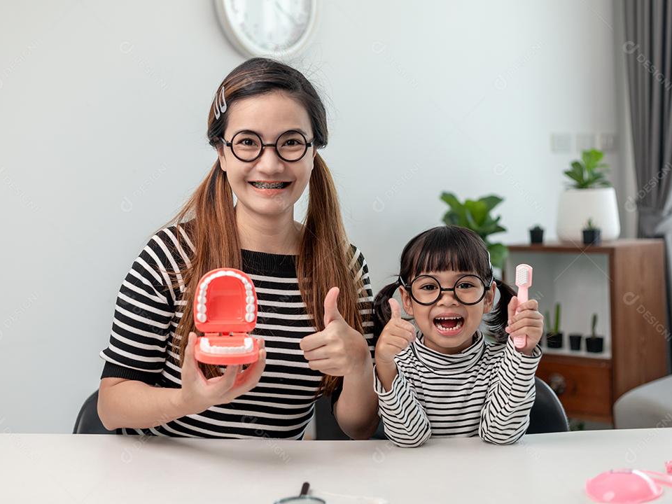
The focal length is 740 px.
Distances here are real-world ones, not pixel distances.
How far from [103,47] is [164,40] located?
0.80ft

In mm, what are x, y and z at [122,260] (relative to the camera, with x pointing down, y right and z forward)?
(30, -743, 2589)

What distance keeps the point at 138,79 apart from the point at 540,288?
92.6 inches

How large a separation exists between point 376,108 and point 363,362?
214cm

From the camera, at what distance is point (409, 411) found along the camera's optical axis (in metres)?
1.34

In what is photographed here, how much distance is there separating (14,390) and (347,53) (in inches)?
73.5

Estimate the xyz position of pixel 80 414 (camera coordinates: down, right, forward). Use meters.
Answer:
(0.35, -0.56, 1.62)

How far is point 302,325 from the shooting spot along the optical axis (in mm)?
1537

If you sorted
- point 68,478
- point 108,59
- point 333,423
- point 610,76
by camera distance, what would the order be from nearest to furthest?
point 68,478
point 333,423
point 108,59
point 610,76

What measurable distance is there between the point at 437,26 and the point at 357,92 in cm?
63

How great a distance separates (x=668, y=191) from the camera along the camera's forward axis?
157 inches

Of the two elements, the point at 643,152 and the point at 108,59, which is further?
the point at 643,152

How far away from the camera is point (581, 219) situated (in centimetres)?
364

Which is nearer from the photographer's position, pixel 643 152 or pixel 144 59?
pixel 144 59

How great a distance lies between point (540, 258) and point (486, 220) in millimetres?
755

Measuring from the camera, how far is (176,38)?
8.72 ft

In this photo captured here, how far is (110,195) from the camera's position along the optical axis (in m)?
2.52

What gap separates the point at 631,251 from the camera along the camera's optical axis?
355 cm

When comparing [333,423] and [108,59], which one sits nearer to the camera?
[333,423]

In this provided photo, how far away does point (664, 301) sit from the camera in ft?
12.6

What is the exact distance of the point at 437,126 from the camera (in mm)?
3556

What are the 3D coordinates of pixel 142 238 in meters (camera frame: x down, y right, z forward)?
(-0.05, -0.68, 2.63)

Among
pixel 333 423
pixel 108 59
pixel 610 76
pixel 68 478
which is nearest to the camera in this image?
pixel 68 478
